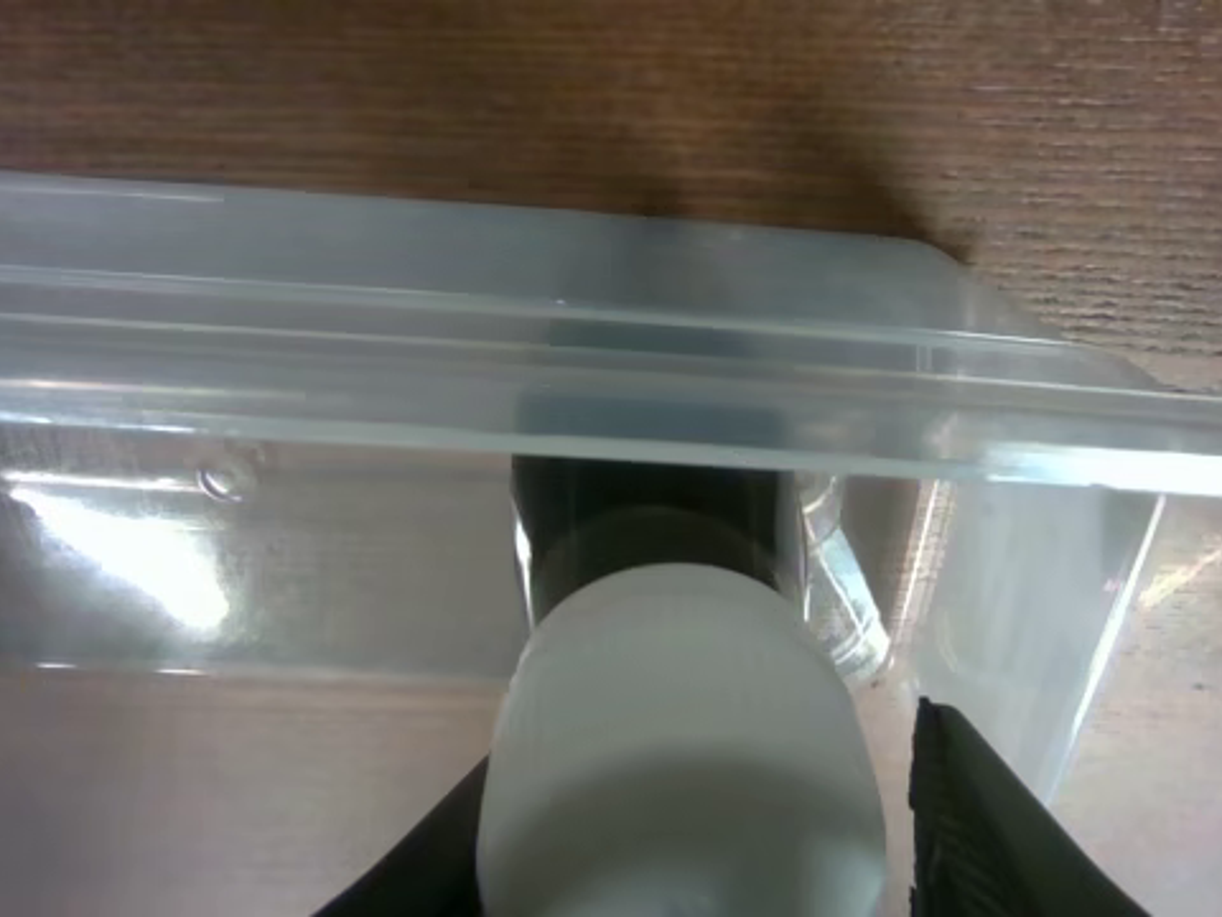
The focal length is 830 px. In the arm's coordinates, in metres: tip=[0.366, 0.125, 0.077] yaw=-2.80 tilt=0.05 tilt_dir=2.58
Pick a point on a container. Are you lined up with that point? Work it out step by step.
Container: at (222, 701)
Going straight down, the gripper lands at: (694, 436)
Gap right in the picture: about -0.117 m
Gap up in the picture: about -0.073 m
Picture right, in the arm's axes = (cos(yaw), sin(yaw)) = (cos(-2.80), sin(-2.80)) = (-0.942, -0.335)
Picture up, in the arm's axes = (-sin(yaw), cos(yaw)) = (0.335, -0.942)
Move = gap right * picture right + gap up * picture up = -0.117 * (-0.942, -0.335) + (-0.073) * (0.335, -0.942) = (0.086, 0.108) m
New position = tip + move = (0.366, 0.125) + (0.086, 0.108) = (0.452, 0.233) m
Length of the move = sqrt(0.086^2 + 0.108^2) = 0.138 m
Lined up (within 0.02 m)? 0.138 >= 0.02, so no
